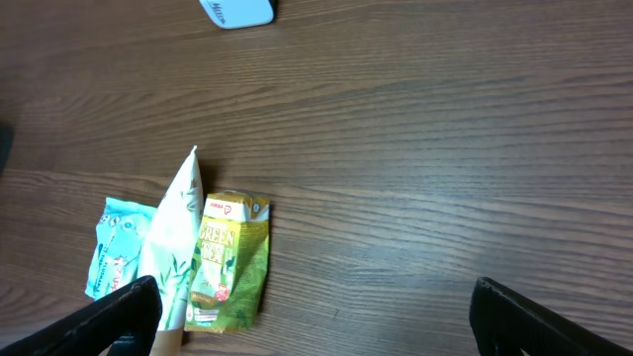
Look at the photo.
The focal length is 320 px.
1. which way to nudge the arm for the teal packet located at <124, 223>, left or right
left
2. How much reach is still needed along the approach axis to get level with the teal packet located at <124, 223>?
About 9in along the axis.
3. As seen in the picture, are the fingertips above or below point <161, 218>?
In the picture, the fingertips are below point <161, 218>.
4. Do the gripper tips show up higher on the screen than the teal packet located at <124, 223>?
No.
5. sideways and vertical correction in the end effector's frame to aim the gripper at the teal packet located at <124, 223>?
It's 9in to the left and 5in down.
